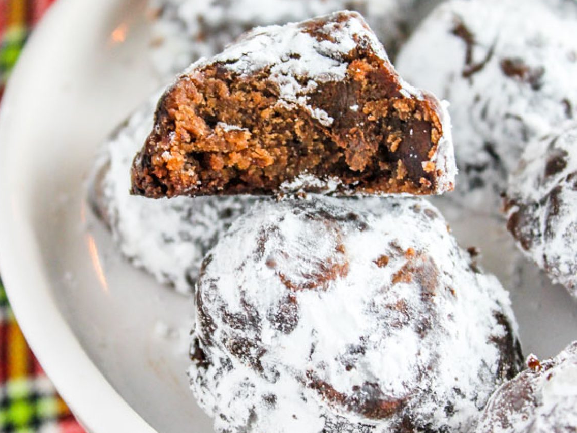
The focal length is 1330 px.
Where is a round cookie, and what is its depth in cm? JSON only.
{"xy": [345, 335], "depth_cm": 16.0}
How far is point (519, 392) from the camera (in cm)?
15.9
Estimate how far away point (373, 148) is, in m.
0.16
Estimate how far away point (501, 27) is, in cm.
18.5
